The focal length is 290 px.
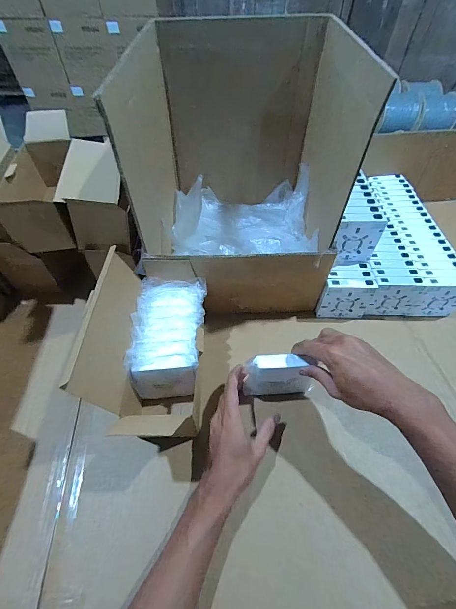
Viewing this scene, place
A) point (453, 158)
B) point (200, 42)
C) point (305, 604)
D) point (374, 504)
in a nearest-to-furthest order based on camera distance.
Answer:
point (305, 604) → point (374, 504) → point (200, 42) → point (453, 158)

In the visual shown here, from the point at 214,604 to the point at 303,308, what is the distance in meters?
0.427

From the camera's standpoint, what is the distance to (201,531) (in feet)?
1.029

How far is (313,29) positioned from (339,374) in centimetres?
53.6

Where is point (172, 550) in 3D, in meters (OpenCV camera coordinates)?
(-0.059, 0.259, 0.308)

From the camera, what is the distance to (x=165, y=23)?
449 millimetres

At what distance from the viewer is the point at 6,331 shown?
53.5 cm

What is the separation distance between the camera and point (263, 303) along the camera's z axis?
1.765 feet

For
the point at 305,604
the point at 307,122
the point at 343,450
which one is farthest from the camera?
the point at 307,122

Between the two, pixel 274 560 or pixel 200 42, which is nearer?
pixel 274 560

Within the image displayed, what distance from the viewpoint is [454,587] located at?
326 millimetres

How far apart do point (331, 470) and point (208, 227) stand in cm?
48.0

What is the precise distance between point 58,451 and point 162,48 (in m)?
0.637

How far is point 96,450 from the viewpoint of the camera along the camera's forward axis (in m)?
0.411

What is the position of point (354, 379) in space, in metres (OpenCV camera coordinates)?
(0.140, 0.083, 0.323)

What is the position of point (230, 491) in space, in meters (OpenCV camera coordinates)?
(0.003, 0.216, 0.338)

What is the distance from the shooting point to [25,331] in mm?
552

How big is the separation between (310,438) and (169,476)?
0.676 ft

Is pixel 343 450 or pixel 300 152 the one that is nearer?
pixel 343 450

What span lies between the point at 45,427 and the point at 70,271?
334 mm

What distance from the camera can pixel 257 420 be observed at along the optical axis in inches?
17.24

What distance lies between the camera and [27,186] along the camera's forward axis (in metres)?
0.537

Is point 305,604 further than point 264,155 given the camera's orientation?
No
